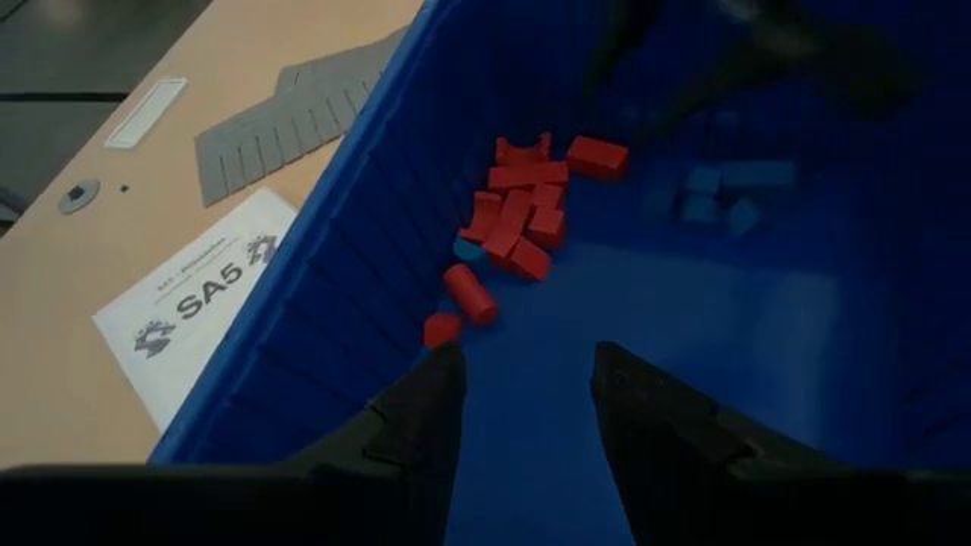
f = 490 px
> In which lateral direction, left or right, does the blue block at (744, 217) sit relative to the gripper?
I'd say right.
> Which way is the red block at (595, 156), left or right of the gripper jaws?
That's right.
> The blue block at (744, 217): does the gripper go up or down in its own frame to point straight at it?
It's down in the gripper's frame.
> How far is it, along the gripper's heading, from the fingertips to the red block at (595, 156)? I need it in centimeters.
About 43.4 cm.
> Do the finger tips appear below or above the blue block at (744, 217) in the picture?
The finger tips appear below the blue block at (744, 217) in the picture.
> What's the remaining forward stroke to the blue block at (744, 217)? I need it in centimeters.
Still 35.9 cm.
